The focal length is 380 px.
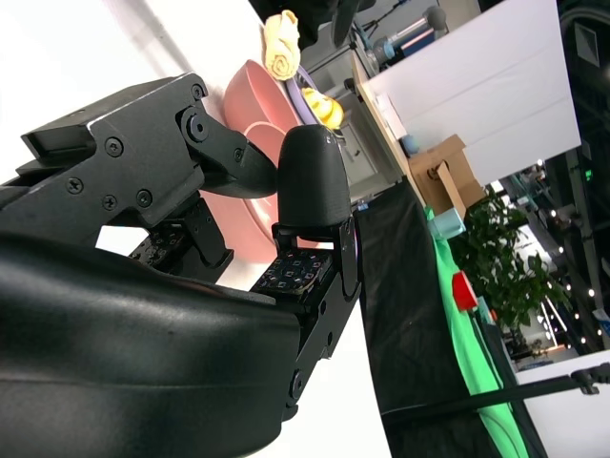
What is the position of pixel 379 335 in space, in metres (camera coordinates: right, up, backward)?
(0.170, -0.245, -0.884)

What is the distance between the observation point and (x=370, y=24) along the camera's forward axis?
2.970 meters

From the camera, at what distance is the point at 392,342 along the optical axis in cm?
86.2

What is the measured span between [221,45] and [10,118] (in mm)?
399

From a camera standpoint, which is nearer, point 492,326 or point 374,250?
point 374,250

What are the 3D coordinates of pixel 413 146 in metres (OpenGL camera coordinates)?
(0.583, 0.468, -2.075)

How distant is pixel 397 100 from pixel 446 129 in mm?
336

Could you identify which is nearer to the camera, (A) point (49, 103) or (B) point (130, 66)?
(A) point (49, 103)

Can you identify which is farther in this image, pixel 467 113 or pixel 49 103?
pixel 467 113

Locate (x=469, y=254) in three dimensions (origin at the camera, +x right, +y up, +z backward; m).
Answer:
(1.453, -0.207, -3.369)

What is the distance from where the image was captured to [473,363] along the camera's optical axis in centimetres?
76.6

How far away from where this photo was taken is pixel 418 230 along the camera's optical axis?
102.7cm

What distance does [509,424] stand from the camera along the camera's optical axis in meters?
0.736

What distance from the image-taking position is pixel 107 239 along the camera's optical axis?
22.8 cm

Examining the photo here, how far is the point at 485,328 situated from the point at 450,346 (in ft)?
1.485

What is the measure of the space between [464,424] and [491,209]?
307.0 cm

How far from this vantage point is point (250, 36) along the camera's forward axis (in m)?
0.675

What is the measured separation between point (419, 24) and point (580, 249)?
3.899m

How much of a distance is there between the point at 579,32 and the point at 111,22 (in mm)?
4241

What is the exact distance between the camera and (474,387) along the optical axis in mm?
731

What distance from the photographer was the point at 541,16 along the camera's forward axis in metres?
1.798

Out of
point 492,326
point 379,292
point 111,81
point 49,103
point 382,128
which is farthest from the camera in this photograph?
point 382,128

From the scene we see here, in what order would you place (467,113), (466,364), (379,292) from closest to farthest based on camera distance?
(466,364)
(379,292)
(467,113)
